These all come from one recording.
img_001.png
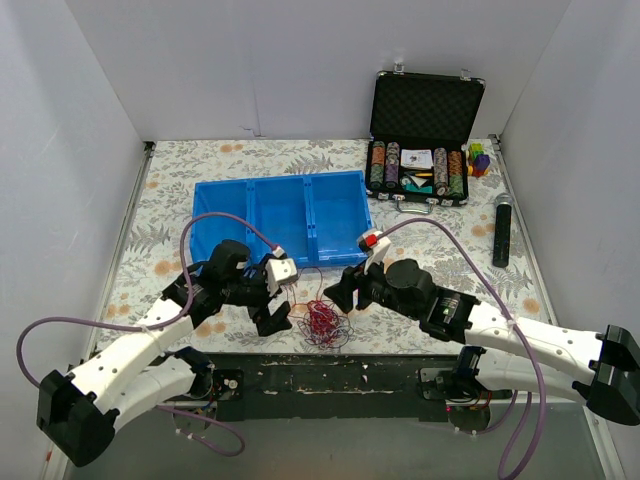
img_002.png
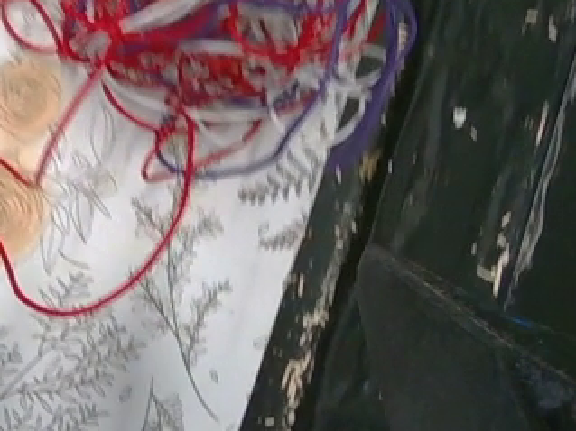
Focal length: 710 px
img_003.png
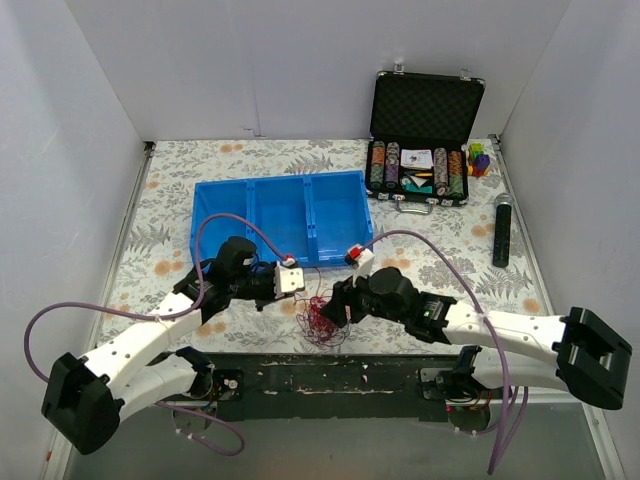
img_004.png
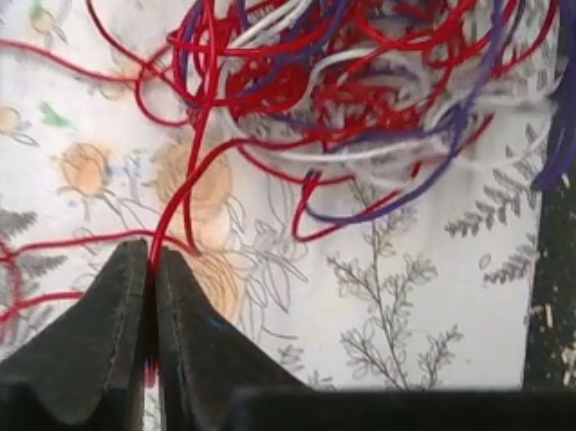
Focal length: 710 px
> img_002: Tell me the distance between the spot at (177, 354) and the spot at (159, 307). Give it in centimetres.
1.9
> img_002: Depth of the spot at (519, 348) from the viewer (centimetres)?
9.8
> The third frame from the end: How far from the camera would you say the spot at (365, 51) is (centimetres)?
28.4
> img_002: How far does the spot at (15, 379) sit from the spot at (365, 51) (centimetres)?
18.1
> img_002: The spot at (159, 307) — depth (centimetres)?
25.9
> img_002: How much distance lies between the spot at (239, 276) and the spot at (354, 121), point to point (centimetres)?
7.6
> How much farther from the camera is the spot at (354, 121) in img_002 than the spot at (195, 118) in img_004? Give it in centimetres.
3.8
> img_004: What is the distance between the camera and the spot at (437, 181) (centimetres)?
24.8
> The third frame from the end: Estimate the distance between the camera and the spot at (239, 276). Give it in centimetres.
26.8
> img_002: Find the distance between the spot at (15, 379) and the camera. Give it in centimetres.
24.4
